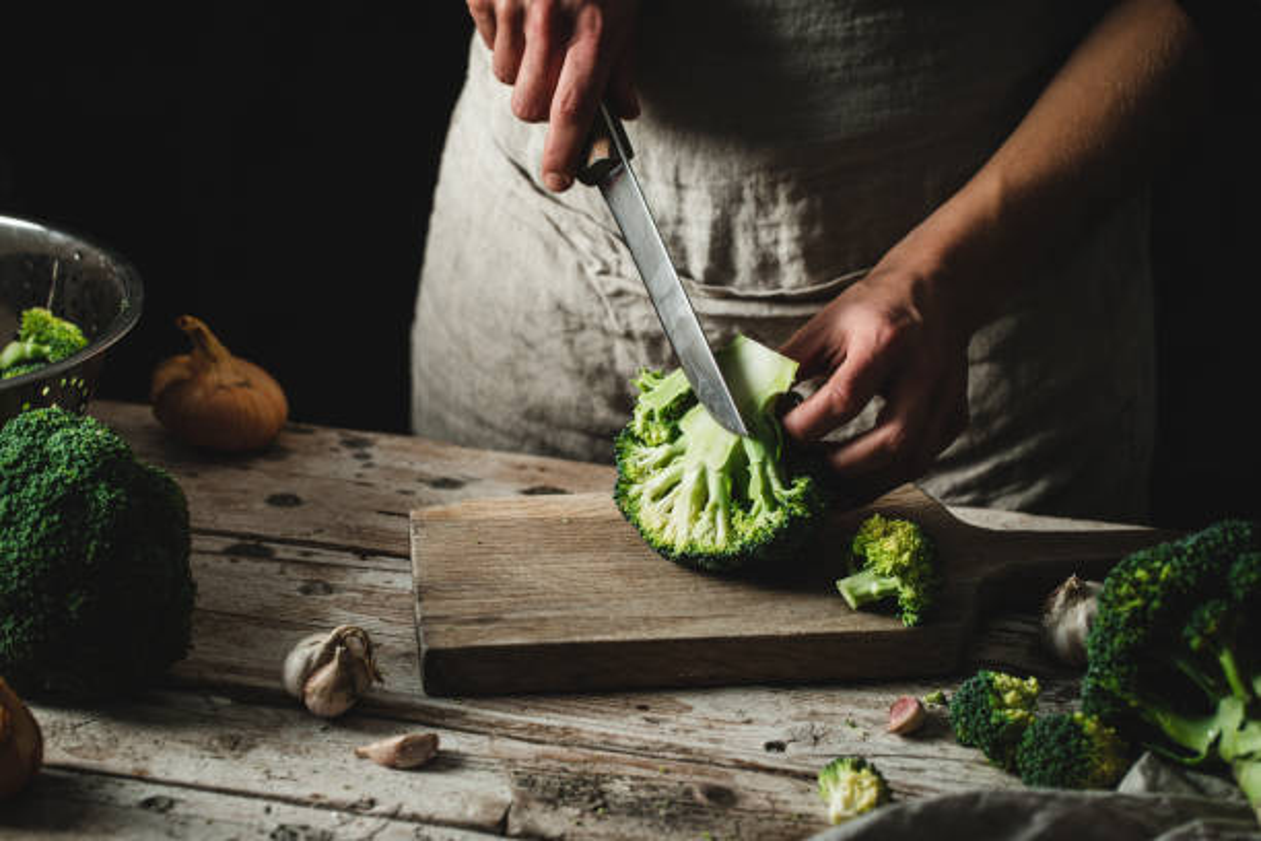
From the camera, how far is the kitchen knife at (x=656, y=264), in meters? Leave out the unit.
1.099
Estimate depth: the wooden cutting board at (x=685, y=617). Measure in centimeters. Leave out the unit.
108.4
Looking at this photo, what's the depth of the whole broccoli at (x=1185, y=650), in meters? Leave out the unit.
0.973
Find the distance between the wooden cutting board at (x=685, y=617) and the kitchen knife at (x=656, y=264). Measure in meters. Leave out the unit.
0.206
